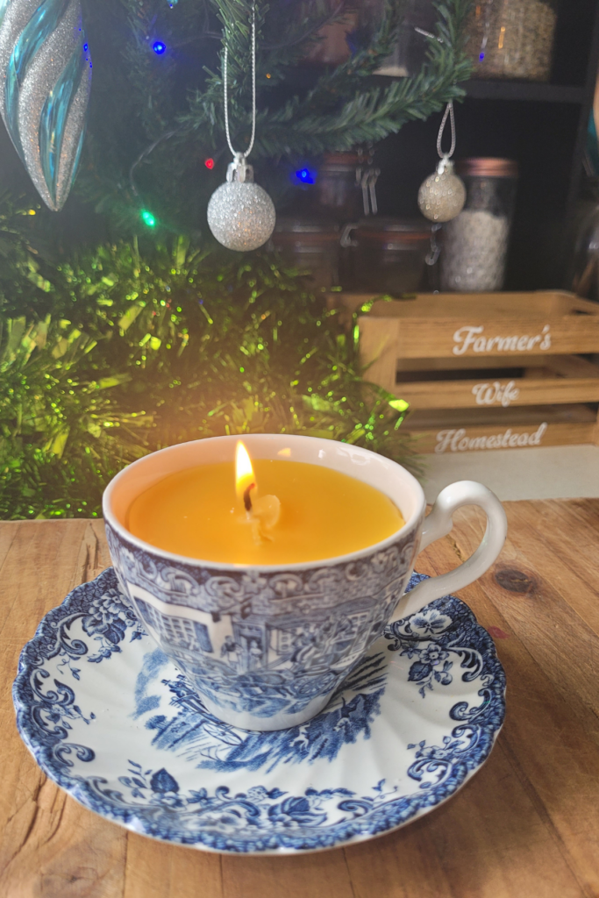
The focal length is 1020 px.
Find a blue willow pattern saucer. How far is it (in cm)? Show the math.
Position in the image: (246, 773)
Edges: (20, 723), (494, 737)
Size in the image = √((494 - 20)² + (737 - 723)²) = 474 px
Physical size ≈ 13.1 cm
Distance from the camera = focal length × physical size / size in the image = 1020 × 13.1 / 474 = 28.2 cm
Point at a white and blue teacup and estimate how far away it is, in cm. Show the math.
Position in the image: (284, 606)
Edges: (141, 617), (504, 536)
Size in the image = √((504 - 141)² + (617 - 536)²) = 372 px
Physical size ≈ 10.0 cm
Distance from the camera = focal length × physical size / size in the image = 1020 × 10.0 / 372 = 27.4 cm
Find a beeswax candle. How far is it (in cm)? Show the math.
Position in the image: (228, 523)
Edges: (128, 513), (401, 516)
Size in the image = √((401 - 128)² + (516 - 513)²) = 273 px
Physical size ≈ 7.9 cm
Distance from the camera = focal length × physical size / size in the image = 1020 × 7.9 / 273 = 29.5 cm
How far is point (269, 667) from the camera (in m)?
0.271
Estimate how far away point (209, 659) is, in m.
0.272
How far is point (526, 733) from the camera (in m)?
0.301
